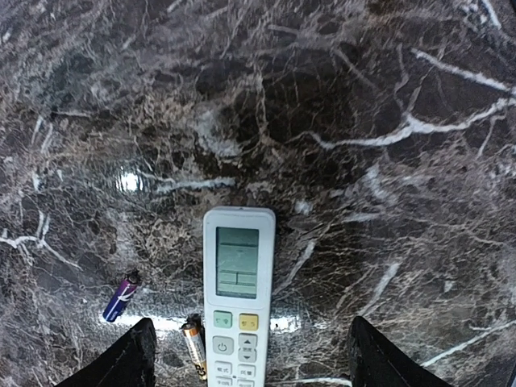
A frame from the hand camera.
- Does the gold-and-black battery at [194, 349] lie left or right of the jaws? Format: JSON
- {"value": "left"}
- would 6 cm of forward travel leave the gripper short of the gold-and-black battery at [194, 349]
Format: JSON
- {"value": false}
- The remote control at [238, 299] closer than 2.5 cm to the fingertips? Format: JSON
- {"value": false}
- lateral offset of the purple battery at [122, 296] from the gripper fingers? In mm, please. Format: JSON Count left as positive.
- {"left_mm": 83}
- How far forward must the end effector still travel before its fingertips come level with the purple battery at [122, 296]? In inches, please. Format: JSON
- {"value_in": 2.0}
